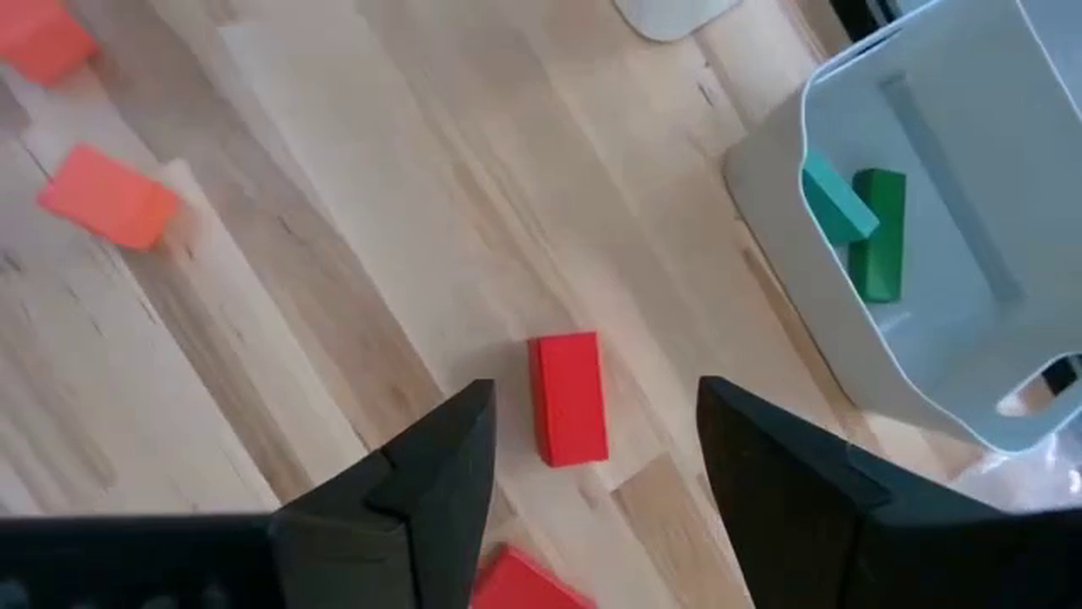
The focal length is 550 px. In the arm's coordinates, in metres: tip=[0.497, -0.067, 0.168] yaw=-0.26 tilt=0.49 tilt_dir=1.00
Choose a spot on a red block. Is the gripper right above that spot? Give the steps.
Red block: pixel (568, 395)
Spot straight below the gripper: (518, 378)
Offset right in the image ≈ 0.020 m
Offset up in the image ≈ -0.007 m
Image right, in the arm's axes = (cos(yaw), sin(yaw)) = (cos(-0.26), sin(-0.26)) = (0.966, -0.257)
Image up, in the arm's axes = (-sin(yaw), cos(yaw)) = (0.257, 0.966)
Move = offset right × image right + offset up × image up = 0.020 × (0.966, -0.257) + (-0.007) × (0.257, 0.966) = (0.018, -0.012) m
Goal = tip + move = (0.497, -0.067) + (0.018, -0.012) = (0.515, -0.079) m
Distance to move = √(0.018² + (-0.012)²) = 0.022 m
Lined up (within 0.02 m)? 0.022 ≥ 0.02, so no
